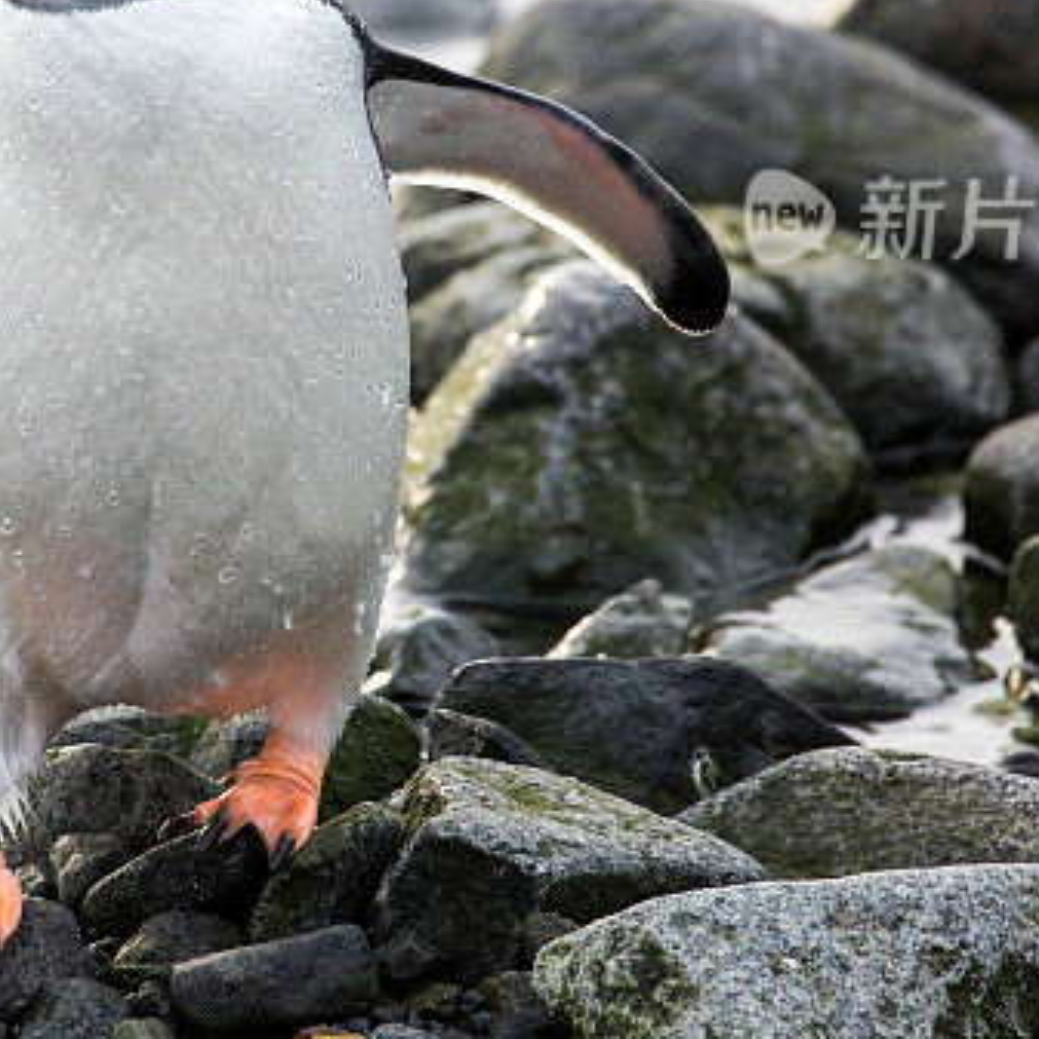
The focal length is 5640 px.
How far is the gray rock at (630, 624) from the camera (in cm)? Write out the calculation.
Edge pixels: (548, 650), (689, 650)
Physical size ≈ 26.5 cm
Apparent size = 689 - 548 = 141 px
Distance = focal length × physical size / apparent size = 5640 × 26.5 / 141 = 1060.0 cm
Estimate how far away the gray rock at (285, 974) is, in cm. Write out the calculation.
Edge pixels: (170, 1010), (375, 965)
Physical size ≈ 28.5 cm
Apparent size = √((375 - 170)² + (1010 - 965)²) = 210 px
Distance = focal length × physical size / apparent size = 5640 × 28.5 / 210 = 765.4 cm
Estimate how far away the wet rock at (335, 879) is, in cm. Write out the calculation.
Edge pixels: (254, 942), (392, 807)
Physical size ≈ 27.8 cm
Apparent size = √((392 - 254)² + (942 - 807)²) = 193 px
Distance = focal length × physical size / apparent size = 5640 × 27.8 / 193 = 812.4 cm
